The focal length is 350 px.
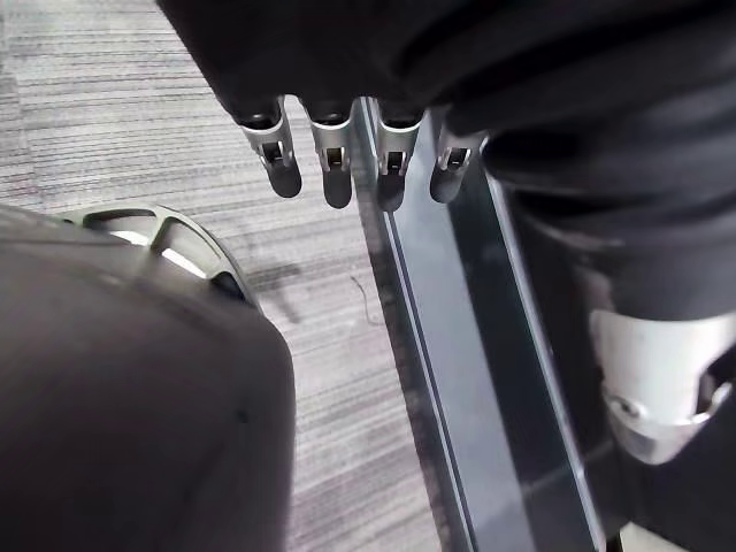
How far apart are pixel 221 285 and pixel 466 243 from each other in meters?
0.396

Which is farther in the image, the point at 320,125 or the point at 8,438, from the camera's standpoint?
the point at 320,125

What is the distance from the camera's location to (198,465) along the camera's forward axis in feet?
0.305

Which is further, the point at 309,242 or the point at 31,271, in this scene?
the point at 309,242

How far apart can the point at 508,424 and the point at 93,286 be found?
53.6 centimetres

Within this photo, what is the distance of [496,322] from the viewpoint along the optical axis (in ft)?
1.740

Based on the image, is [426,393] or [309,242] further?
[309,242]

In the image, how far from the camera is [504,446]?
20.28 inches

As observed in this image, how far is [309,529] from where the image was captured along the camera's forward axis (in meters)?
0.550

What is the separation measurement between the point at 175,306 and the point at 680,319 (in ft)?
0.499

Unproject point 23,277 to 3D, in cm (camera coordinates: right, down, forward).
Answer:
(-10.8, -0.2, 10.6)

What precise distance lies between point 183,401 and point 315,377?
0.486 m

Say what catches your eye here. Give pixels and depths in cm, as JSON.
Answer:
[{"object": "carpet", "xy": [138, 104], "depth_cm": 51.2}]

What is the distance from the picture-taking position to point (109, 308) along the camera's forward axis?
111 millimetres

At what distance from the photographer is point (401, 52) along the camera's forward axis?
0.208 feet

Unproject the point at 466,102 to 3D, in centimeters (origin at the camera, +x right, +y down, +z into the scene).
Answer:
(1.7, -3.5, 6.8)

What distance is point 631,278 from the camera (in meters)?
0.070

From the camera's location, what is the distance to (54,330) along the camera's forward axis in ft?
0.308
